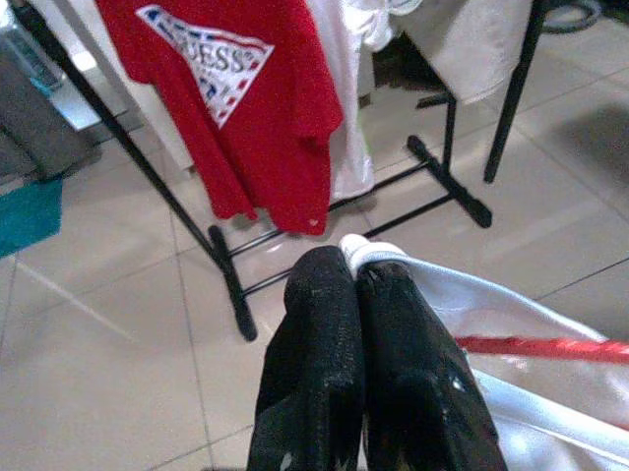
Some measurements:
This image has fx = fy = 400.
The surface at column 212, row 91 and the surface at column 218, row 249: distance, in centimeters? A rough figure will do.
Approximately 52 cm.

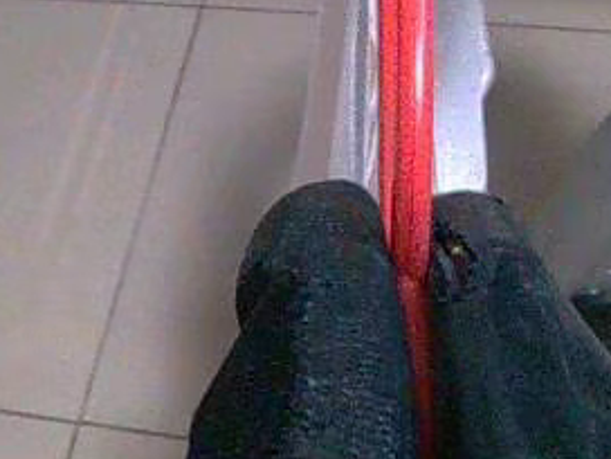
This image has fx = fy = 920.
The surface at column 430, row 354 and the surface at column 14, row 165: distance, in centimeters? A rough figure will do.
Approximately 106 cm.

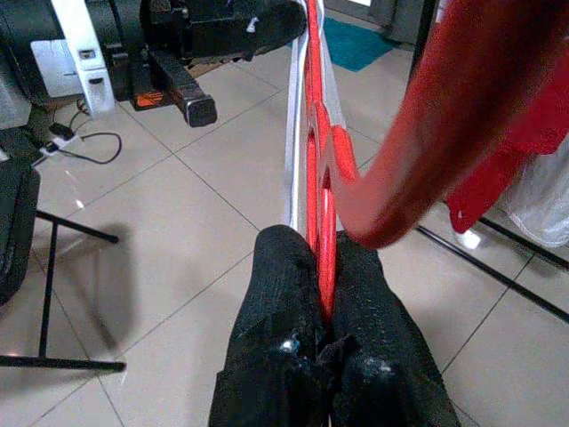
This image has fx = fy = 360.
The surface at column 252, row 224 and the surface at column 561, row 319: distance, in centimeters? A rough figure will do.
Approximately 80 cm.

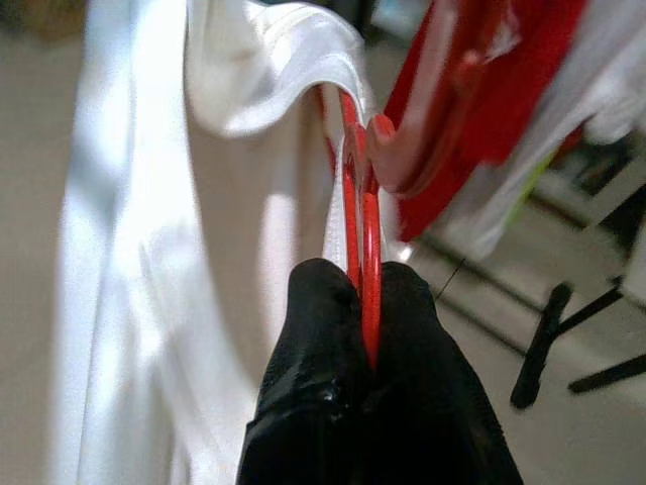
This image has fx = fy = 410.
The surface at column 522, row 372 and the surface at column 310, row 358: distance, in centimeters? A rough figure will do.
Approximately 97 cm.

